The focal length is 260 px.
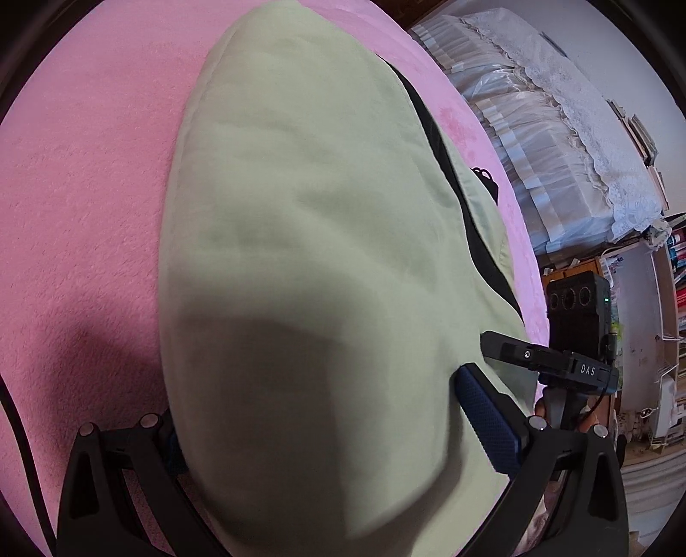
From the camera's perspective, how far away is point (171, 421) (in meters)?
0.062

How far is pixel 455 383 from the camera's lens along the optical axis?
11.0 centimetres

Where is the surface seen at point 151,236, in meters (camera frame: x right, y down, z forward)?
(-0.071, -0.020, 0.079)

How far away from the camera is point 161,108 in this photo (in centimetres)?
8.4

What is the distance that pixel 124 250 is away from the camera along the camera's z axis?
7.1 cm

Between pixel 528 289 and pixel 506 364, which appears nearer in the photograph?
pixel 506 364

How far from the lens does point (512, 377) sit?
15.5 cm

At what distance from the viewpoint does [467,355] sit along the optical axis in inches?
5.04

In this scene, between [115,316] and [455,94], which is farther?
[455,94]

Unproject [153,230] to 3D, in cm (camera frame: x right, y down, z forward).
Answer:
(-7.1, -2.3, 8.0)

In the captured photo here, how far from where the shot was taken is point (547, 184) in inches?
28.31

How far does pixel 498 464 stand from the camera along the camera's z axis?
0.061 m

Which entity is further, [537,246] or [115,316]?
[537,246]

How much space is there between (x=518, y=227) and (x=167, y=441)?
50.6 centimetres
